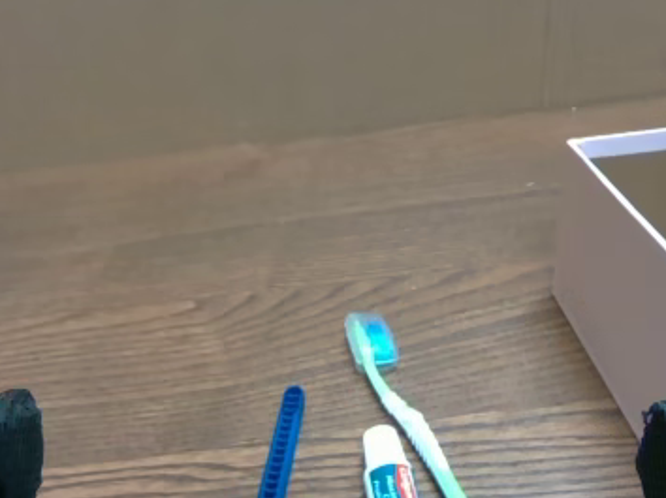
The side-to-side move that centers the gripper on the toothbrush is 1.4cm to the right.
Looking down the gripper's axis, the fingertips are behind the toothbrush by 19.9cm.
